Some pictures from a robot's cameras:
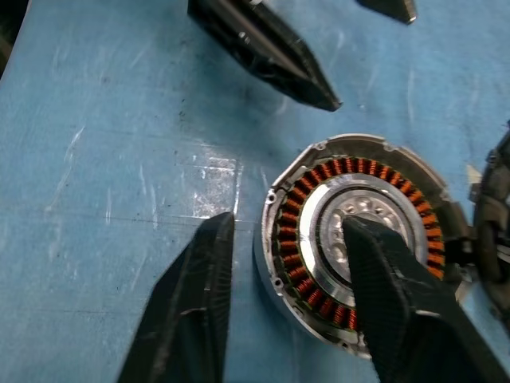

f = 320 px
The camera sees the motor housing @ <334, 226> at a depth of 13.7cm.
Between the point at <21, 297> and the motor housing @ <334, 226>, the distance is 13.9cm.
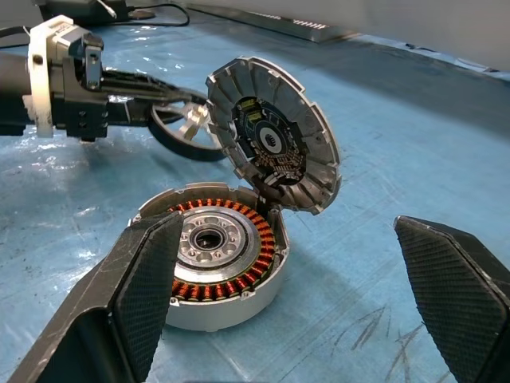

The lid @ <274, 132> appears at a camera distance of 16.3cm.
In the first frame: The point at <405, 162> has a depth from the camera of 14.9cm.
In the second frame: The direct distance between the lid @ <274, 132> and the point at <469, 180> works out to 23.3cm.
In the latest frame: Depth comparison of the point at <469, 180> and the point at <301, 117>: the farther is the point at <469, 180>.
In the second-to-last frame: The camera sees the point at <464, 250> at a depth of 13.7cm.
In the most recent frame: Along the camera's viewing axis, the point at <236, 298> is 14.8cm out.
